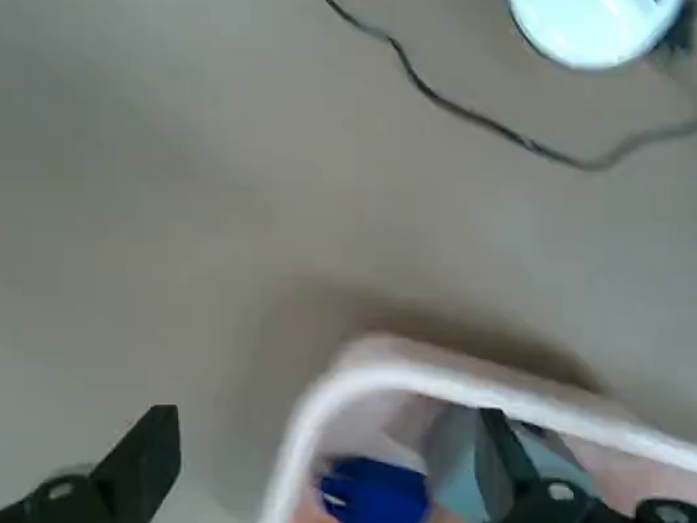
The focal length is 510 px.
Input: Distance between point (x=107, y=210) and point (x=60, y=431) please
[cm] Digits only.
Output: 21.5
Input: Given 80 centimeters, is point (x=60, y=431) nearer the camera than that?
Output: yes
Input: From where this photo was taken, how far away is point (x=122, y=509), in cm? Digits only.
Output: 11.0
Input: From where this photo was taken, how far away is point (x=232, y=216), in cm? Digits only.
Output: 43.5
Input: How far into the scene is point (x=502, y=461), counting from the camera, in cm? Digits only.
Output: 11.0
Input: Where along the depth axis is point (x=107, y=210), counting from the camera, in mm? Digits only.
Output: 437
